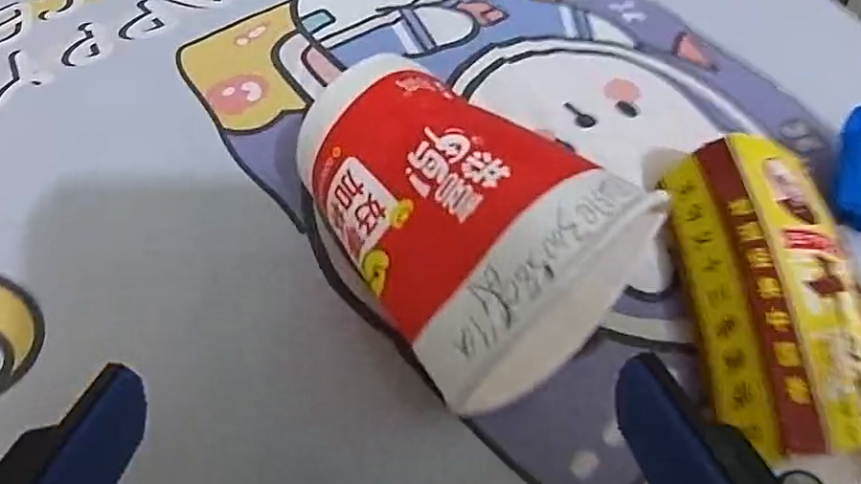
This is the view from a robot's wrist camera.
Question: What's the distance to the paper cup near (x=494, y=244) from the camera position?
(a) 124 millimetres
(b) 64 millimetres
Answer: a

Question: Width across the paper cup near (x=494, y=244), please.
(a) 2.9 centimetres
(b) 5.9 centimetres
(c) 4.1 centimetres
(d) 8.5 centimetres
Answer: b

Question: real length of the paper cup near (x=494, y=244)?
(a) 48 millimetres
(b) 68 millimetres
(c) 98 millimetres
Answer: c

